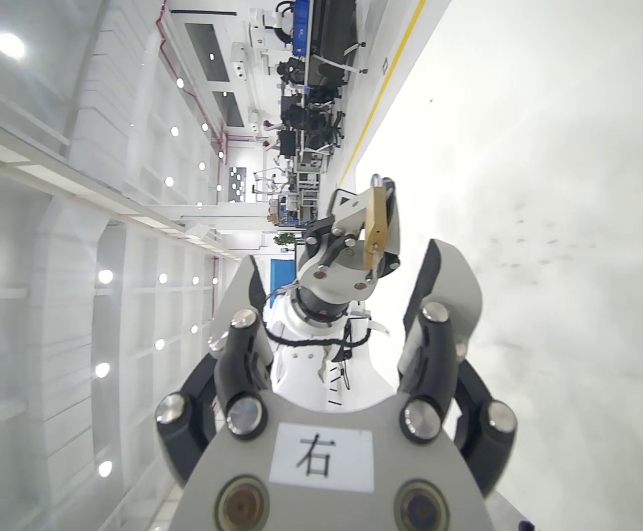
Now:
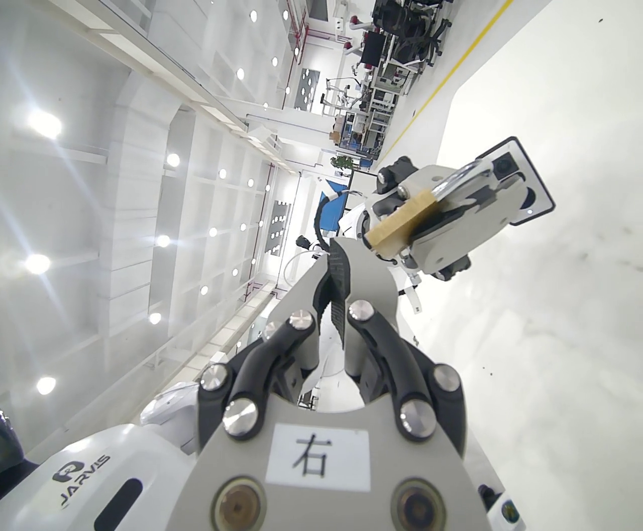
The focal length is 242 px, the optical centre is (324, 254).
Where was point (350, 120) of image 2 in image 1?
[283, 202]
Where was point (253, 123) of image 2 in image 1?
[190, 223]
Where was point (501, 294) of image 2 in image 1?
hidden
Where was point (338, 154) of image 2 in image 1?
[279, 233]
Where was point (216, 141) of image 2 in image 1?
[152, 247]
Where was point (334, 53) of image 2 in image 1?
[255, 150]
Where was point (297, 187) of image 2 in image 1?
hidden
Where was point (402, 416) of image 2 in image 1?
on the gripper
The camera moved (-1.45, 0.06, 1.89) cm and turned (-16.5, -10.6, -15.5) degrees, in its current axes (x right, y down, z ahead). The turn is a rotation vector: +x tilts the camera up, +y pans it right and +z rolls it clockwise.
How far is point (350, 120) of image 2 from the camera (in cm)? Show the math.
Match in image 1: (283, 202)
Lens distortion: small
With the camera's turn undone = (283, 202) rotated by (16.5, 10.6, 15.5) degrees = (353, 119)
Disparity in x = 353 - 350 = 3 px, too small to triangulate
Depth ≈ 597.5 cm
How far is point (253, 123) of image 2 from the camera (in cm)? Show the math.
Match in image 1: (190, 223)
Lens distortion: small
With the camera's turn undone = (190, 223) rotated by (16.5, 10.6, 15.5) degrees = (256, 123)
Disparity in x = 256 - 253 = 3 px, too small to triangulate
Depth ≈ 545.4 cm
